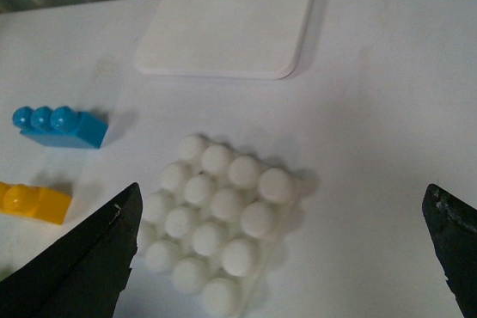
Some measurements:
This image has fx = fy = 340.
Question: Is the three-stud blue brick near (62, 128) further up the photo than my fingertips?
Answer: Yes.

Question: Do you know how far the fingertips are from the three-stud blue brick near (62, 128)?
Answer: About 36.6 cm.

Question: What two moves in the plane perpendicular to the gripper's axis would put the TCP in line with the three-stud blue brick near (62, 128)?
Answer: 22.2 cm to the left, 13.9 cm down.

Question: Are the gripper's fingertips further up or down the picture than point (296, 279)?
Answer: Up.

